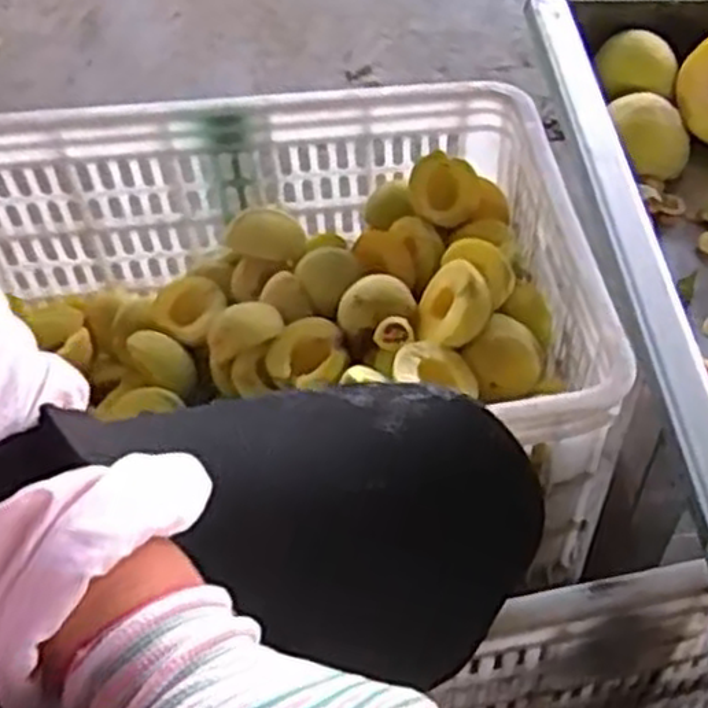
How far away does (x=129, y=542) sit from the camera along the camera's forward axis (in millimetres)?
276

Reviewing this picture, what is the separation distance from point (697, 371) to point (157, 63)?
112.6 centimetres

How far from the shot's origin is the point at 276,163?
32.71 inches

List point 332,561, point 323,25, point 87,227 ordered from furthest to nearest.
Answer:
point 323,25 → point 87,227 → point 332,561

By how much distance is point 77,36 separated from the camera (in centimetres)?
137.9

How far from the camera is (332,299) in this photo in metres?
0.766

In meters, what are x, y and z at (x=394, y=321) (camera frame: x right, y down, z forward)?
(0.033, -0.024, 0.721)

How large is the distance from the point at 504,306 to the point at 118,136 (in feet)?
1.116

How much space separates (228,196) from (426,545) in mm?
521

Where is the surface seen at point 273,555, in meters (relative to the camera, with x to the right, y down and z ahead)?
(-0.033, 0.086, 0.408)

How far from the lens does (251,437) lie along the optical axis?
0.420 m

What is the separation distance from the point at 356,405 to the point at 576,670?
0.801ft

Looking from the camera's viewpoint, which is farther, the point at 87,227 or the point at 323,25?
the point at 323,25

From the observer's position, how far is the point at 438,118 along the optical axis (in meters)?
0.822

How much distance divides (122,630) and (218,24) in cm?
123.6

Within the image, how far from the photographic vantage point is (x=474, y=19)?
1397 mm

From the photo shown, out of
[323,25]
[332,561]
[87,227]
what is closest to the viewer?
[332,561]

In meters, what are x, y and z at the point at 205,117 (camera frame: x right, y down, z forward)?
(-0.117, -0.192, 0.801)

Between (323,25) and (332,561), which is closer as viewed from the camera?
(332,561)

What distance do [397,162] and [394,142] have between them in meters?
0.020

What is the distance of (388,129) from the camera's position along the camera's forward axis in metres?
0.829

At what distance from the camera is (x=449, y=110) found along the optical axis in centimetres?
81.6
